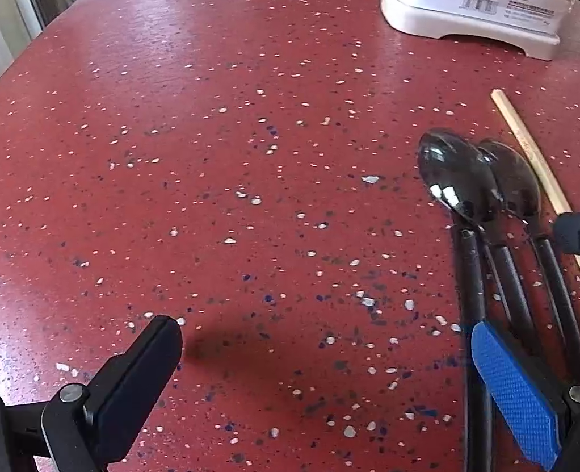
Need to know the nearer one: the spot at pixel column 82, row 430 or the spot at pixel column 141, row 258. The spot at pixel column 82, row 430 is closer to the camera.
Which one is closer to the lens, the spot at pixel column 429, row 73 or the spot at pixel column 514, row 393, in this image? The spot at pixel column 514, row 393 is closest.
Which has the lower depth value, the spot at pixel column 319, row 54 or the spot at pixel column 292, row 387? The nearer one is the spot at pixel column 292, row 387.
what depth is the spot at pixel column 174, row 399 at
No need to be exact. Roughly 11 cm.
Q: distance between the spot at pixel column 141, row 258 and the spot at pixel column 82, row 430? No need to be exact. Estimated: 9 cm.
